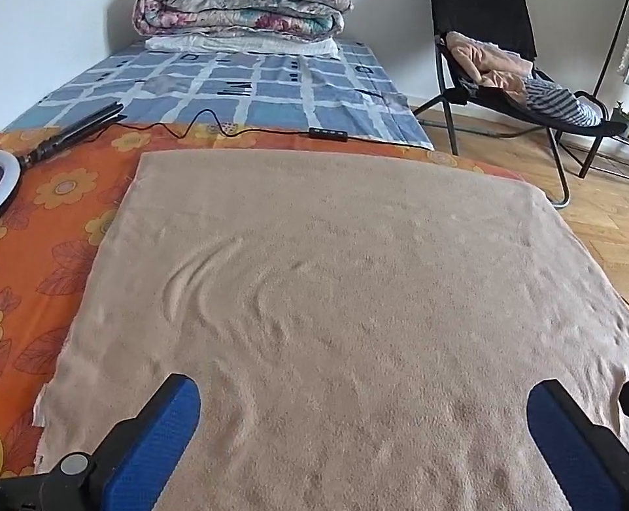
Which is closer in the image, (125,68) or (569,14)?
(125,68)

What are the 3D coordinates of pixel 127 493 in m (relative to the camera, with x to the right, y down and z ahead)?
(-0.042, 0.050, 0.070)

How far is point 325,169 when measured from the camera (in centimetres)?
55.4

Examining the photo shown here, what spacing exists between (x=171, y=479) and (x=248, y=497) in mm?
54

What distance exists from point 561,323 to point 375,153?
0.405m

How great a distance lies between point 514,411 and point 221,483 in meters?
0.246

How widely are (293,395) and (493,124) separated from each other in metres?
1.968

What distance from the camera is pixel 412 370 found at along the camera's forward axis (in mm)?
324

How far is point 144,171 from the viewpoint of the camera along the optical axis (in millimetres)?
509

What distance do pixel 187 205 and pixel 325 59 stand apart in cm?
101.3

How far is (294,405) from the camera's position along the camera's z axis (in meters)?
0.289

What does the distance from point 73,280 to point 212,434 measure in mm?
227

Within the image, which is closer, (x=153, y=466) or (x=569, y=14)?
(x=153, y=466)

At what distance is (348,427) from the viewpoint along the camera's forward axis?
11.06 inches

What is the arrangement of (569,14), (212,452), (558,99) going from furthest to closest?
(569,14) → (558,99) → (212,452)

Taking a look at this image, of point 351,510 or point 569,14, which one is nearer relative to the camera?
point 351,510

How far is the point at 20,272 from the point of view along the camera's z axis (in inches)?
14.20

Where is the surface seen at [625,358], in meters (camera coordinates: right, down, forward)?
(0.360, 0.120, 0.357)

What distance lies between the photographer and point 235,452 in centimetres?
25.6

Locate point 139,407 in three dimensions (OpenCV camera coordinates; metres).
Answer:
(-0.134, 0.112, 0.268)

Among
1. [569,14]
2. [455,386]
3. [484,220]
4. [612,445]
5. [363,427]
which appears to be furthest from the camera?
[569,14]

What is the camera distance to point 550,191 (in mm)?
1364

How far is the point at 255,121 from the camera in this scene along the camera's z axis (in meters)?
0.752
